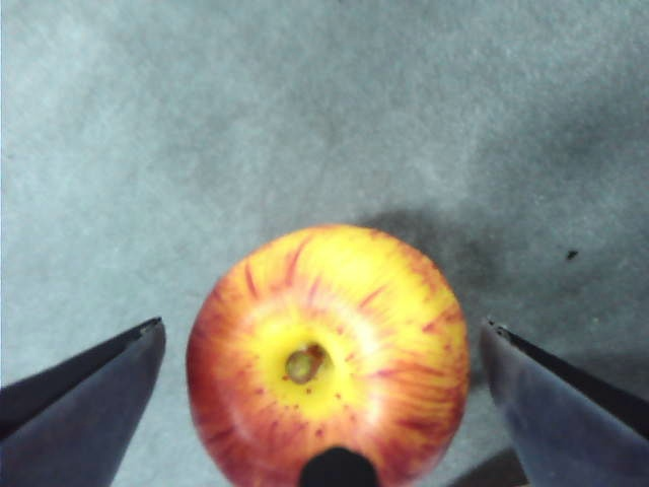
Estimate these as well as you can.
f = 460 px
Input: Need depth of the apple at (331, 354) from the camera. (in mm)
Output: roughly 100 mm
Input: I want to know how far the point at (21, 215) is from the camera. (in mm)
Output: roughly 186 mm
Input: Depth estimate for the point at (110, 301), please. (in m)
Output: roughly 0.178 m
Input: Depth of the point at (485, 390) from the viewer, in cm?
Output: roughly 15.2 cm
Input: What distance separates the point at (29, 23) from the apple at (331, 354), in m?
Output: roughly 0.188 m
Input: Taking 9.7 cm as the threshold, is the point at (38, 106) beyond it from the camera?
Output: yes
